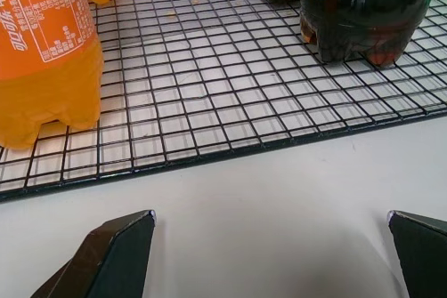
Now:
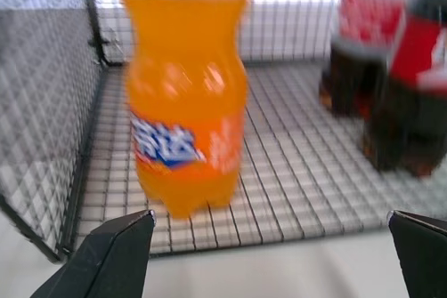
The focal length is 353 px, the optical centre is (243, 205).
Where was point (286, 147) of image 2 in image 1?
[198, 49]
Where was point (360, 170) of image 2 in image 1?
[297, 67]
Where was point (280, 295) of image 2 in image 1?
hidden
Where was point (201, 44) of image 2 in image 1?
out of view
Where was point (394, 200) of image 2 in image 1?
[341, 101]
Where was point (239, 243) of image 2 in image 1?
[96, 176]
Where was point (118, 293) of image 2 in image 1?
on the gripper
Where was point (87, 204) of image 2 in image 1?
out of view
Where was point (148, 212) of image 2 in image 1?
on the gripper
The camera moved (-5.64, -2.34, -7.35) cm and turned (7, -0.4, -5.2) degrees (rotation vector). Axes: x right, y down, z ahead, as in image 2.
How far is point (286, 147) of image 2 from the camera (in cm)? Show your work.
In image 1: (198, 49)
Lens distortion: small
Without the rotation = (198, 49) rotated by (-7, 0.4, 5.2) degrees = (214, 95)
Parallax in x = 214 - 286 = -72 px
Pixels from centre = 214 - 243 = -29 px
Depth = (focal length * move right - pixels from centre * move ahead) / parallax = (353 * (-5.64) - (-29) * (-7.35)) / (-72) = (-1990.92 - 213.15) / (-72) = -2204.07 / (-72) = 30.6 cm
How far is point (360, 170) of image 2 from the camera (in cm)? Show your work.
In image 1: (297, 67)
Lens distortion: small
Without the rotation = (297, 67) rotated by (-7, 0.4, 5.2) degrees = (307, 120)
Parallax in x = 307 - 360 = -53 px
Pixels from centre = 307 - 243 = 64 px
Depth = (focal length * move right - pixels from centre * move ahead) / parallax = (353 * (-5.64) - 64 * (-7.35)) / (-53) = (-1990.92 - (-470.4)) / (-53) = -1520.52 / (-53) = 28.7 cm
